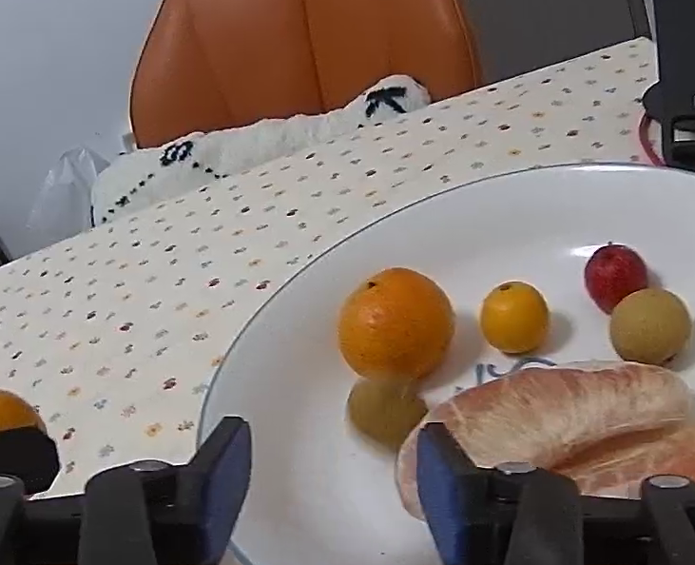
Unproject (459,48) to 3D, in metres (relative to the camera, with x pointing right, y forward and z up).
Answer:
(0.105, 0.633, 0.218)

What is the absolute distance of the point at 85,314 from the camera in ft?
1.386

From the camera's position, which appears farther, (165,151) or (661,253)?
(165,151)

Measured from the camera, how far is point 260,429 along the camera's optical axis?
0.773 feet

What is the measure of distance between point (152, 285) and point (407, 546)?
273mm

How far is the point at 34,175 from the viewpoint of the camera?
179.8 cm

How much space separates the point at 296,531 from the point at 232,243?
256 mm

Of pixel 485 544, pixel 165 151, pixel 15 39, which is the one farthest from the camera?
pixel 15 39

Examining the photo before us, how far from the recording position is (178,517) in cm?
9.3

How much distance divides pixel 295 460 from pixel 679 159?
230mm

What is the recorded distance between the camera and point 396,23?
0.700 meters

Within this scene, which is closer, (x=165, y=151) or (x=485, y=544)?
(x=485, y=544)

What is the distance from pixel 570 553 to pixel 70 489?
25.8 cm

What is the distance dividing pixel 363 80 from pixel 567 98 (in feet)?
1.240

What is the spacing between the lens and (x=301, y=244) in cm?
39.2

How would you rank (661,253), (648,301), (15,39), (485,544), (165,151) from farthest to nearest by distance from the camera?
(15,39) > (165,151) > (661,253) > (648,301) > (485,544)

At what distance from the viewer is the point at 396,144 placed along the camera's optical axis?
0.469m

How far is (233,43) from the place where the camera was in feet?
2.726

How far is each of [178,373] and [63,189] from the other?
1392mm

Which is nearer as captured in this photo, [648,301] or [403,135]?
[648,301]

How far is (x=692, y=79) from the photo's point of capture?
1.043 feet

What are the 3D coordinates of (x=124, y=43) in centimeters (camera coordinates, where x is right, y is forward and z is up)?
(-55.3, 163.4, 59.2)

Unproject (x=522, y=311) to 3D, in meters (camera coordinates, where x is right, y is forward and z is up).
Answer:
(0.060, 0.239, -0.010)
